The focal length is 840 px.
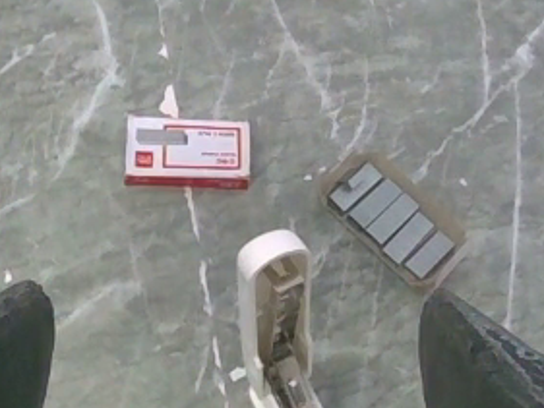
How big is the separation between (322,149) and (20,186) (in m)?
0.173

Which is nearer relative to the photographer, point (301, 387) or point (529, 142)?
point (301, 387)

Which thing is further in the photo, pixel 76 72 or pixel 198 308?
pixel 76 72

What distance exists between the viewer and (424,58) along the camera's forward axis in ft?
1.747

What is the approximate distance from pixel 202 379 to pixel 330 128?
169 millimetres

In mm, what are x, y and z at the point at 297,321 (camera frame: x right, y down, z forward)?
(11, 53, 374)

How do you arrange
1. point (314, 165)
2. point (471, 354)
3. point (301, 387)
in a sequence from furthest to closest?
point (314, 165), point (301, 387), point (471, 354)

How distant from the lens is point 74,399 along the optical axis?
1.349 ft

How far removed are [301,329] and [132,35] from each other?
0.225 meters

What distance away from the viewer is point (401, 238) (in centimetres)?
46.7

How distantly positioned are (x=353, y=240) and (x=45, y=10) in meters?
0.232

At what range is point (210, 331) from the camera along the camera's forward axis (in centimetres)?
43.6

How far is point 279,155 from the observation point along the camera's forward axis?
48.7cm

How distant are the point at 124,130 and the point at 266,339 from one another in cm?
16.7

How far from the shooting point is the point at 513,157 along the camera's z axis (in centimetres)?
51.0

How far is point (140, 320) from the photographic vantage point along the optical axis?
0.433 metres

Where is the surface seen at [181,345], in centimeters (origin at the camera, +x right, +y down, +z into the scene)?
(-4.7, 7.3, 43.1)

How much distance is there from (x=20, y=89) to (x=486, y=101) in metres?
0.284

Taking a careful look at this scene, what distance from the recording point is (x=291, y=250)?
0.333m

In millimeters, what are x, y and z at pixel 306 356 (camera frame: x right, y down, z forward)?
(16, 72, 396)

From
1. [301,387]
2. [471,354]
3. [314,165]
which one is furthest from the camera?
[314,165]

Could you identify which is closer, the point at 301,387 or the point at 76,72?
the point at 301,387

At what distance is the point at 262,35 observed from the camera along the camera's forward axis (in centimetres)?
52.2
